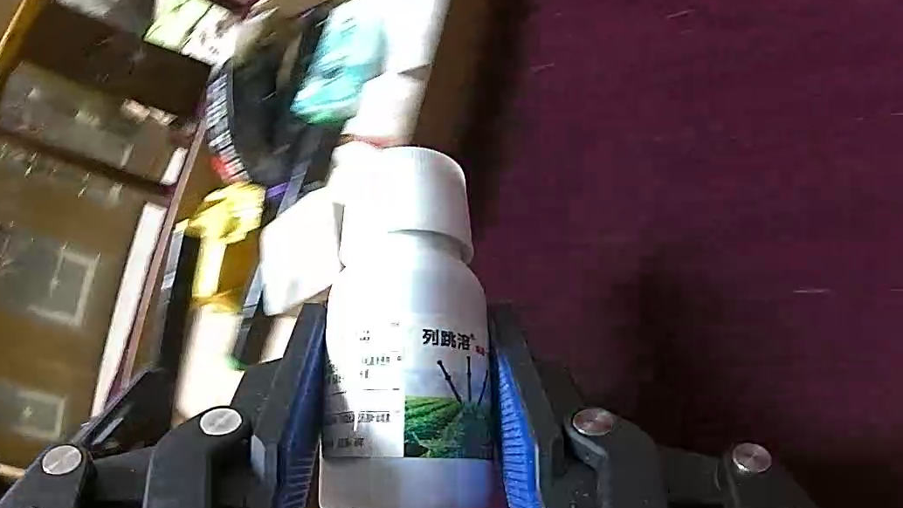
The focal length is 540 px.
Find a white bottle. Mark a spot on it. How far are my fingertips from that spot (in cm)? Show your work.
Where the fingertips would meet: pixel (406, 337), depth ≈ 12.9 cm
White bottle: pixel (408, 391), depth ≈ 9.1 cm
Forward = object depth − fingertip depth = 9.1 − 12.9 = -3.8 cm
Right of the fingertips ≈ 0.0 cm
Down from the fingertips ≈ 0.0 cm
Total distance = √(forward² + right² + down²) = √((-3.8)² + 0.0² + 0.0²) = 3.8 cm
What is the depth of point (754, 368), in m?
0.120
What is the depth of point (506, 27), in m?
0.237
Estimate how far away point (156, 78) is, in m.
0.808
